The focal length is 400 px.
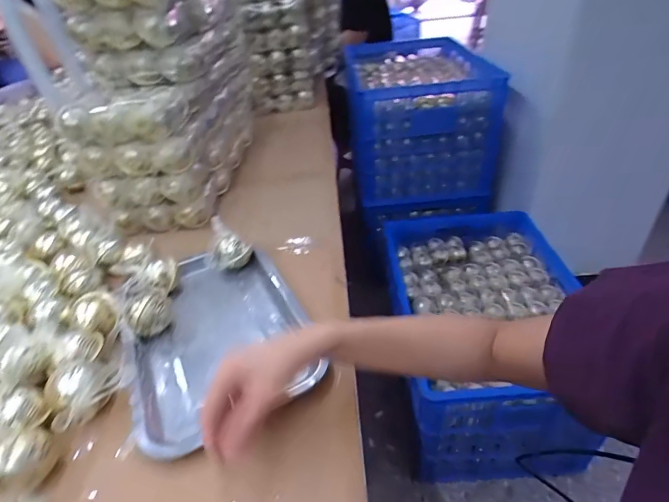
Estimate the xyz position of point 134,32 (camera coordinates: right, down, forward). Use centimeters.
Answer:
(-31.4, -34.3, 63.2)

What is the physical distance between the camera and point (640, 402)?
25.0 centimetres

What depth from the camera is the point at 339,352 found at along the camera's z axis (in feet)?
1.299

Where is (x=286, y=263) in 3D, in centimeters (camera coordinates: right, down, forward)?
(-7.3, 1.9, 61.6)

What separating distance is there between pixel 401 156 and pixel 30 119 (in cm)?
120.8

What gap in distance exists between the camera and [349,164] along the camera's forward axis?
2.567 metres

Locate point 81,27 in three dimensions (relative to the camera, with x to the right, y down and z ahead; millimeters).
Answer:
(-406, -358, 644)

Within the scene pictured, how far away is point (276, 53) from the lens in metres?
1.127

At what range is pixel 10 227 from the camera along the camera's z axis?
70.2cm

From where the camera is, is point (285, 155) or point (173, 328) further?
point (285, 155)

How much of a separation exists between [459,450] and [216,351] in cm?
78.6

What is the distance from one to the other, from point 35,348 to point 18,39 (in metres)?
1.142

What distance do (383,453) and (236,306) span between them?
0.795m

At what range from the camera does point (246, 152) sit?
98.8 cm

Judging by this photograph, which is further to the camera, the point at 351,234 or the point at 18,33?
the point at 351,234

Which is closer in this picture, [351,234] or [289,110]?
[289,110]

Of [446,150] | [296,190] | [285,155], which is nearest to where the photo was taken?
[296,190]

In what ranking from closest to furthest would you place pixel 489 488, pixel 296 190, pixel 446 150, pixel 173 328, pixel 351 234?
pixel 173 328 → pixel 296 190 → pixel 489 488 → pixel 446 150 → pixel 351 234

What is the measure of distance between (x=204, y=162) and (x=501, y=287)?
2.928 ft

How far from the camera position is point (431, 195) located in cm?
150.7

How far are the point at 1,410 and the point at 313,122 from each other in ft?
3.153

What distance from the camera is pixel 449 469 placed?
1.102 m

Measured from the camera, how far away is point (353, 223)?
156.6 centimetres
